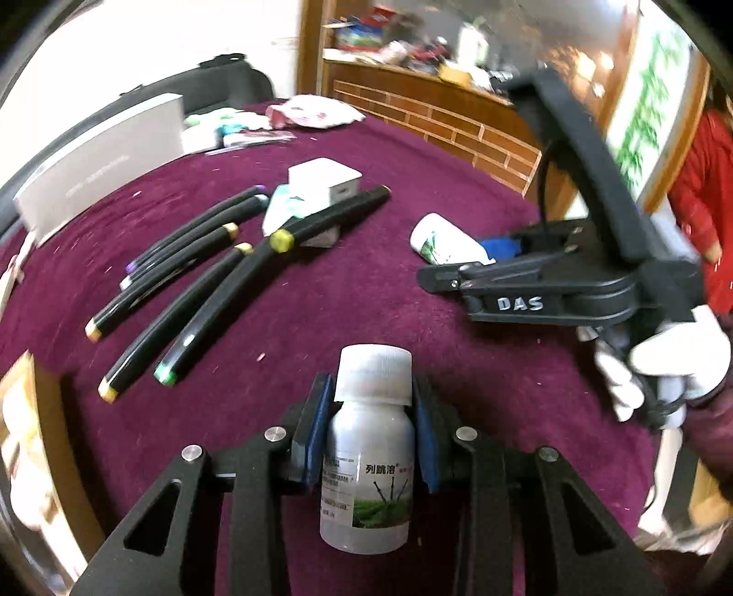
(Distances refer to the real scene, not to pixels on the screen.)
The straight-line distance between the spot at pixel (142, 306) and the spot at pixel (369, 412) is 7.1 inches.
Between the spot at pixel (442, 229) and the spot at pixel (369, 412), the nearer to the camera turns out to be the spot at pixel (369, 412).
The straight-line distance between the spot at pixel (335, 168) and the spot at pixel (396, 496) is 9.4 inches.
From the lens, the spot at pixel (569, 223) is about 5.7 inches away.
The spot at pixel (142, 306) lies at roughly 6.2 inches from the camera.
